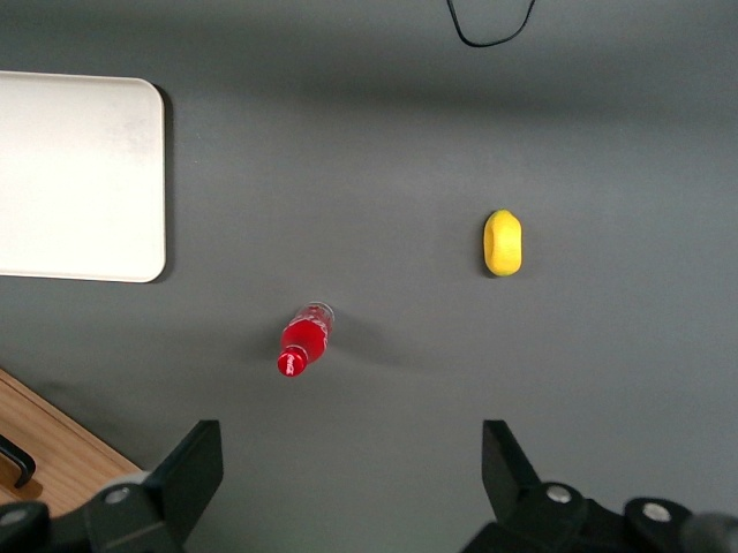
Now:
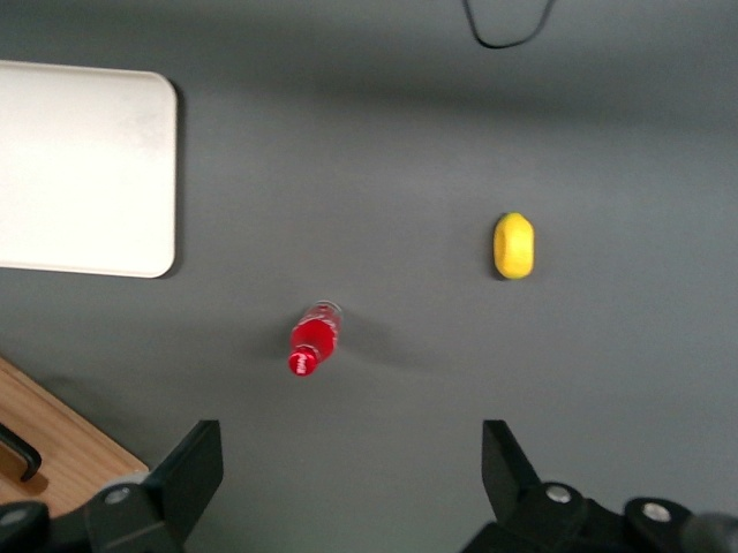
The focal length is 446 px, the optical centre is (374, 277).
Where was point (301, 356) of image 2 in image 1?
[289, 357]
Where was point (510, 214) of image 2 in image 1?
[498, 212]
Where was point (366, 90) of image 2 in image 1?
[352, 91]
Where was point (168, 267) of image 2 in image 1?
[160, 272]
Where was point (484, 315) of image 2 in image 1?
[476, 312]
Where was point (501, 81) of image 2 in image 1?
[486, 79]
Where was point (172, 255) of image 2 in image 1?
[163, 259]
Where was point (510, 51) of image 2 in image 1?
[494, 49]
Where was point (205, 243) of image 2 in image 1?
[196, 247]
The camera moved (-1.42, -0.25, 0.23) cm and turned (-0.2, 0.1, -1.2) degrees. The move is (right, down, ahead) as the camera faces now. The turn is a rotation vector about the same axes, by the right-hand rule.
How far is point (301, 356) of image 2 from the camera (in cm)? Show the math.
In image 1: (289, 357)
Lens distortion: small
Without the rotation = (289, 357) rotated by (0.2, -0.1, 1.2) degrees = (287, 354)
Disparity in x = 287 − 301 = -14 px
Pixels from centre = 287 − 374 = -87 px
Depth = (focal length × move right − pixels from centre × move ahead) ÷ disparity = (446 × (-1.42) − (-87) × 0.23) ÷ (-14) = (-633.32 − (-20.01)) ÷ (-14) = -613.31 ÷ (-14) = 43.8 cm
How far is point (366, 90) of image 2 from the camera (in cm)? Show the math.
In image 1: (352, 91)
Lens distortion: small
Without the rotation = (352, 91) rotated by (0.2, -0.1, 1.2) degrees = (355, 89)
Disparity in x = 355 − 366 = -11 px
Pixels from centre = 355 − 374 = -19 px
Depth = (focal length × move right − pixels from centre × move ahead) ÷ disparity = (446 × (-1.42) − (-19) × 0.23) ÷ (-11) = (-633.32 − (-4.37)) ÷ (-11) = -628.95 ÷ (-11) = 57.2 cm
